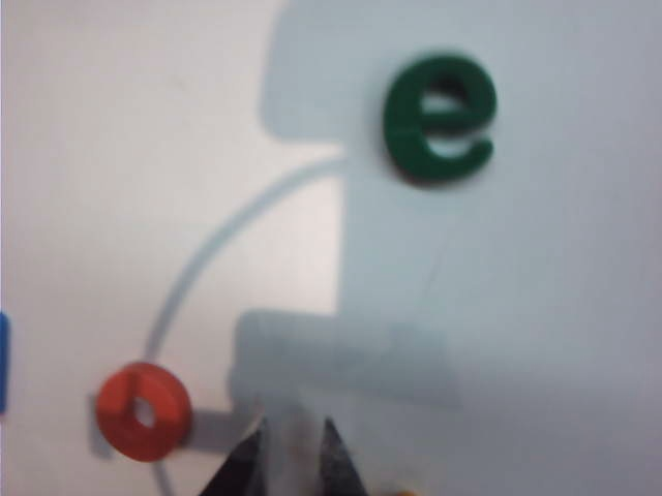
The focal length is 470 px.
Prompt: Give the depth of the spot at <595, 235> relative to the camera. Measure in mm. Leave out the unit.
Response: 93

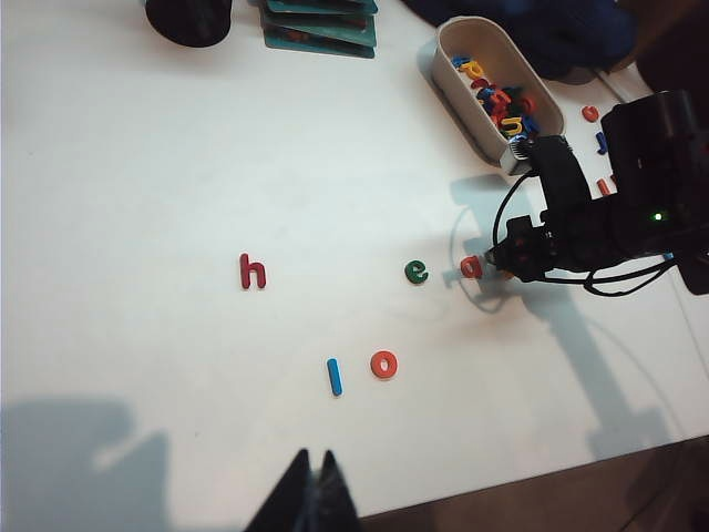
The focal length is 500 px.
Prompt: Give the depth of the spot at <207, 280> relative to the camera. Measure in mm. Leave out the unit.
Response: 437

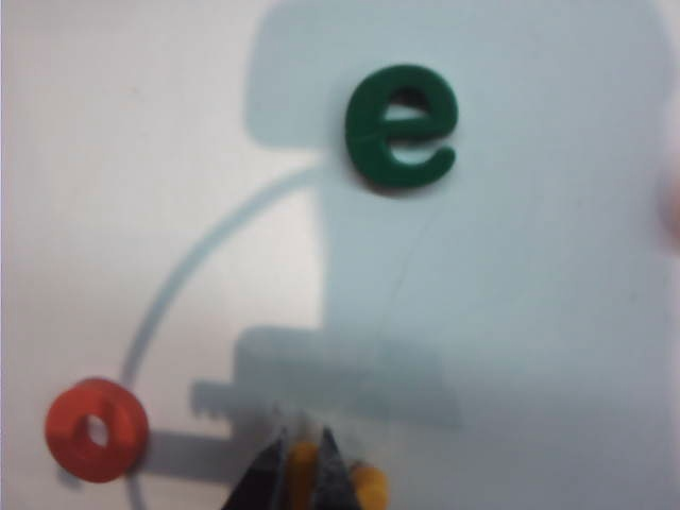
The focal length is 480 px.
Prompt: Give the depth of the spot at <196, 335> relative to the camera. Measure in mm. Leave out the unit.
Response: 113

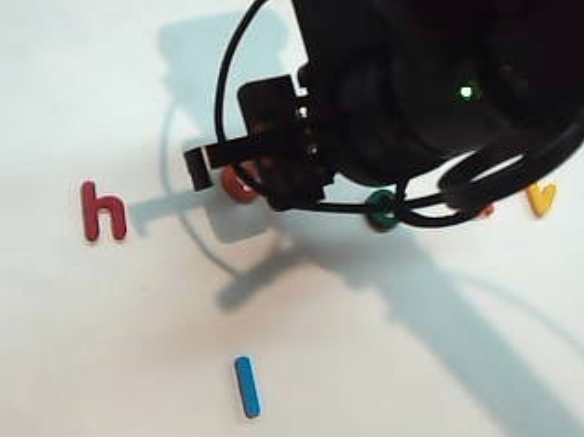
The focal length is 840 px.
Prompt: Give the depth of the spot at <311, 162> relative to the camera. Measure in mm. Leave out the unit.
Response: 376

